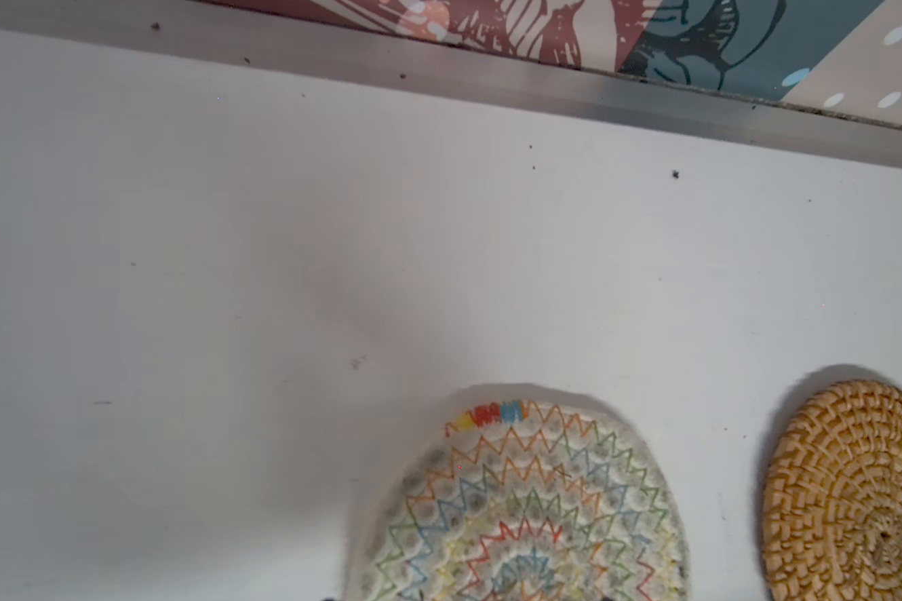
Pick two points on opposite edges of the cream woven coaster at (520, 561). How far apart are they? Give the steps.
Physical span ≈ 10.6 cm
Edges: (346, 587), (688, 587)
Apparent span = 688 − 346 = 342 px
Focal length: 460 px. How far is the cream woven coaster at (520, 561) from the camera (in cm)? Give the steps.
Distance from the camera = focal length × physical span ÷ apparent span = 460 × 10.6 ÷ 342 = 14.3 cm
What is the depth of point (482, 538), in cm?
13.1
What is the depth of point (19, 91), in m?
0.12
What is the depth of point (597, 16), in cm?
17.3
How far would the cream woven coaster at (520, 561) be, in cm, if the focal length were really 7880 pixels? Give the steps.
Distance from the camera = focal length × physical span ÷ apparent span = 7880 × 10.6 ÷ 342 = 244.2 cm
